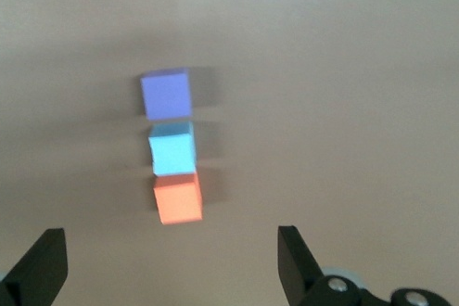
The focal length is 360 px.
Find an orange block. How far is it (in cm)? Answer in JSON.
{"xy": [178, 195], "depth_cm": 54.2}
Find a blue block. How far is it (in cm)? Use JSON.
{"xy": [170, 139], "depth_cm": 51.8}
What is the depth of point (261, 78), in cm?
54.8
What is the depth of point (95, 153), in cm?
58.9
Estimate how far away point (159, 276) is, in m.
0.655
